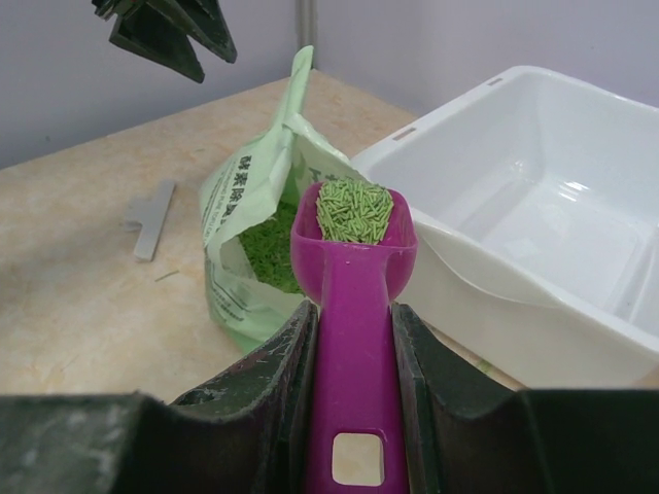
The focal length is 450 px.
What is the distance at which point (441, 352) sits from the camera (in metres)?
0.10

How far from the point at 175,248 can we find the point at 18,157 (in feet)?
1.14

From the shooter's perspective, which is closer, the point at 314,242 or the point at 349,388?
the point at 349,388

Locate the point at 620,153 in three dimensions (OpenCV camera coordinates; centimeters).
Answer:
(40.2, -12.9, 57.7)

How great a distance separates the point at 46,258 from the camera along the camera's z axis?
0.52 m

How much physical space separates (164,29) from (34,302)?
0.982 feet

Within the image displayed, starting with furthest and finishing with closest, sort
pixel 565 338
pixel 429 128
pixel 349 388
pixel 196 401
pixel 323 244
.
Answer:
1. pixel 429 128
2. pixel 565 338
3. pixel 323 244
4. pixel 349 388
5. pixel 196 401

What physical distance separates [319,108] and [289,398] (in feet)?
2.56

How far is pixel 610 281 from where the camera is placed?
1.649 ft

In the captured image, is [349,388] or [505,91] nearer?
[349,388]

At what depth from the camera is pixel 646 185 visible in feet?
1.87

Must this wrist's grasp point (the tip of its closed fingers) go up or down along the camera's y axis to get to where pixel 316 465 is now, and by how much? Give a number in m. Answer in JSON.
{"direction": "down", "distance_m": 0.026}

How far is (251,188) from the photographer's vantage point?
0.30 metres

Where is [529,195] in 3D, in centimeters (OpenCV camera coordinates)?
(29.4, -7.6, 62.8)

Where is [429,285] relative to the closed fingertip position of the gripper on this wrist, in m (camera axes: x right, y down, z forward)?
(0.083, 0.014, 0.256)

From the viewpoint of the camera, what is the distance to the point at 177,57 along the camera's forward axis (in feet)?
1.41

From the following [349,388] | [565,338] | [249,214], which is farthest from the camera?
[565,338]

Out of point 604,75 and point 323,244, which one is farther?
point 604,75

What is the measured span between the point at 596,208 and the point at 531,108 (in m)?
0.17

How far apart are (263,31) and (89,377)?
71.4cm

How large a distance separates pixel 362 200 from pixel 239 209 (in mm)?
96

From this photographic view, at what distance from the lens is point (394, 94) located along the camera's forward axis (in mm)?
853

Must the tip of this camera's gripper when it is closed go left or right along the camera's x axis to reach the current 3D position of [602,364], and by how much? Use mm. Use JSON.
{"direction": "right", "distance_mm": 194}

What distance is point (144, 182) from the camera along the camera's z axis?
63.1 cm

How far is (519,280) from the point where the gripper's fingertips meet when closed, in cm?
21.1

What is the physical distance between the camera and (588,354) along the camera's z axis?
0.32 metres

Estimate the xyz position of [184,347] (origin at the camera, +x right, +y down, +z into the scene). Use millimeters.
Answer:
(-136, 96, 438)
